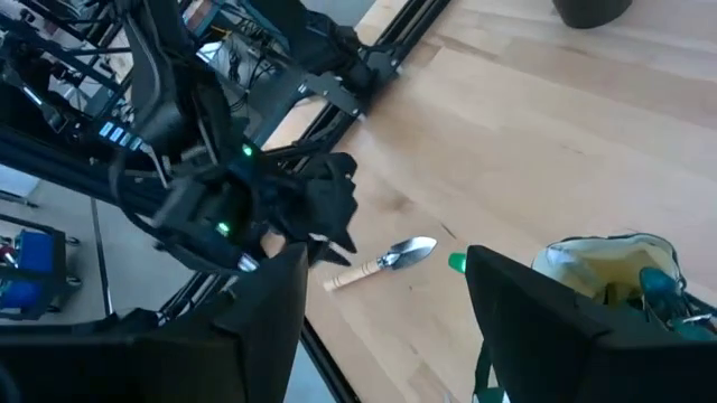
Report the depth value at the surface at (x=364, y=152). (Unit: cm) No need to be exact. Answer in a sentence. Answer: In this image, the depth of the surface at (x=364, y=152) is roughly 62 cm.
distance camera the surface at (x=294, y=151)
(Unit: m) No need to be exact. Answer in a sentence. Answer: The z-distance from the camera to the surface at (x=294, y=151) is 0.63 m.
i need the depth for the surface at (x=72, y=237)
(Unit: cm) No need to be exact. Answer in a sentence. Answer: From the viewpoint of this photo, the surface at (x=72, y=237) is 378 cm away.
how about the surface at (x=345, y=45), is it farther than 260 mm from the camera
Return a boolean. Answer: True
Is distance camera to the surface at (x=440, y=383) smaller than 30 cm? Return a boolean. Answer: False
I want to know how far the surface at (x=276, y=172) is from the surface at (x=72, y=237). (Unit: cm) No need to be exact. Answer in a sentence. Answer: From the surface at (x=276, y=172) to the surface at (x=72, y=237) it is 451 cm.
